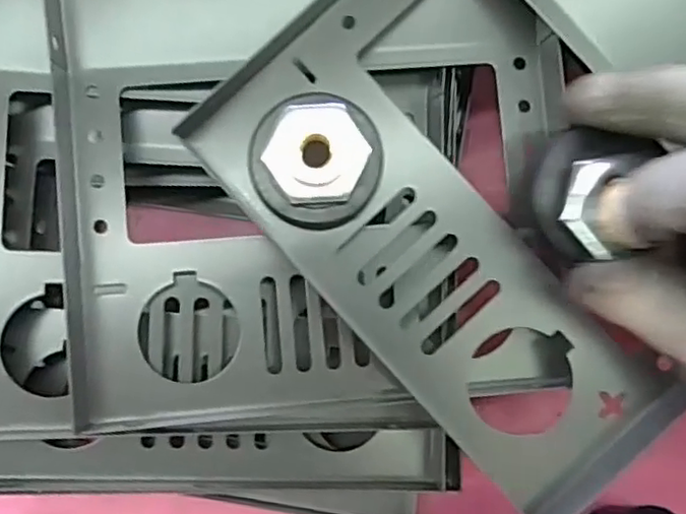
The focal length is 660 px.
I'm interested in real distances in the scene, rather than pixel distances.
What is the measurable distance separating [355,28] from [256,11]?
3.4 centimetres

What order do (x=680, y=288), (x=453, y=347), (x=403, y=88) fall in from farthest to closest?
(x=403, y=88)
(x=453, y=347)
(x=680, y=288)

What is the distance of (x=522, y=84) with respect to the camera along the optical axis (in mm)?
213

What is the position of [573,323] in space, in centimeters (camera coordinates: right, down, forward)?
(6.7, 1.9, 19.3)

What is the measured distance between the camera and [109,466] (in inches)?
8.34

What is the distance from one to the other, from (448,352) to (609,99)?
0.08m

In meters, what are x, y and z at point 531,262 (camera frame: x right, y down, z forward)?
(0.055, 0.002, 0.194)

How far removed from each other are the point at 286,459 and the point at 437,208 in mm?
97

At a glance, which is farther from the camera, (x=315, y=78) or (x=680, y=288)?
(x=315, y=78)

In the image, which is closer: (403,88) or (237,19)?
(237,19)

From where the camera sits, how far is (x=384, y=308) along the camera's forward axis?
0.19 m

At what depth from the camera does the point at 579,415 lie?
192 millimetres

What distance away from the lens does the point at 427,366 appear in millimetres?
193

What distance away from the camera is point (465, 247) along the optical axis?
194 mm

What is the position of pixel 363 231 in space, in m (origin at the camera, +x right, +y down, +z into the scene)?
(0.006, -0.008, 0.193)

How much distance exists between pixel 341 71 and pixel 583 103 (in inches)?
2.71

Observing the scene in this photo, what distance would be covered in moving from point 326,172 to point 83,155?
8.0cm

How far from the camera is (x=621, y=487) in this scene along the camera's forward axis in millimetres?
239

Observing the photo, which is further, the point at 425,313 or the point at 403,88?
the point at 403,88

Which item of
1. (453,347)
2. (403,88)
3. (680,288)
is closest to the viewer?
(680,288)

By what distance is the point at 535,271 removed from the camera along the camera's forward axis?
0.19m

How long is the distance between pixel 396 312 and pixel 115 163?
0.10m

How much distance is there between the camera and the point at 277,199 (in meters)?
0.19
